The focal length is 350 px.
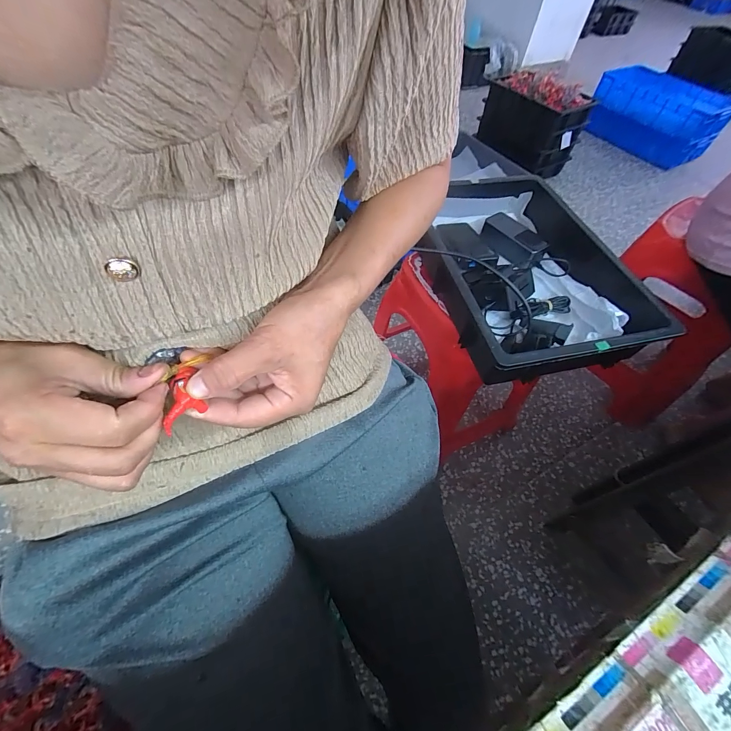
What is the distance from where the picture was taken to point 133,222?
17.5 centimetres

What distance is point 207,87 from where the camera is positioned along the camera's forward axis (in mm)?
143

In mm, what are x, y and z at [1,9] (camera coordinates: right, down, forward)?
(-123, -120, 119)

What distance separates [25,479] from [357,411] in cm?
25.8

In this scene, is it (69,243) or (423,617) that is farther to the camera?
(423,617)

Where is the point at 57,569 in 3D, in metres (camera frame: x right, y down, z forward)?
(-0.208, 0.138, 0.239)

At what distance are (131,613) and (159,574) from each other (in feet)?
0.09

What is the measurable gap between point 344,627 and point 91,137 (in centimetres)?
43.9

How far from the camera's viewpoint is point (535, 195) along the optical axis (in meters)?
0.74

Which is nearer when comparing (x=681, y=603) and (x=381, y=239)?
(x=681, y=603)

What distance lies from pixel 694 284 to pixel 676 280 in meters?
0.04

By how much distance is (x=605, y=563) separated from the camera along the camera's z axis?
755mm

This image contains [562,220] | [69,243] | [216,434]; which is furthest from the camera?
[562,220]

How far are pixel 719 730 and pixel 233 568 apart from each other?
28.8 cm

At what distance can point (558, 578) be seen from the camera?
790 millimetres

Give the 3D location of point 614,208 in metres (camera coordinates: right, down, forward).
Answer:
(1.228, -0.775, 1.741)

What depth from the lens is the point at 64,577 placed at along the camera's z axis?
24.1 centimetres

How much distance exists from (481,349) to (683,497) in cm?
87.8

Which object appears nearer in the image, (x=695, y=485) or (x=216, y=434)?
(x=216, y=434)

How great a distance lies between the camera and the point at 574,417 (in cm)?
103.5

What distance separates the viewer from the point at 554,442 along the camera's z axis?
3.209ft

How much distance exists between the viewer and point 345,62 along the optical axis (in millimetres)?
160

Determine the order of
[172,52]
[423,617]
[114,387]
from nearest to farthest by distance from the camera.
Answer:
[172,52] < [114,387] < [423,617]
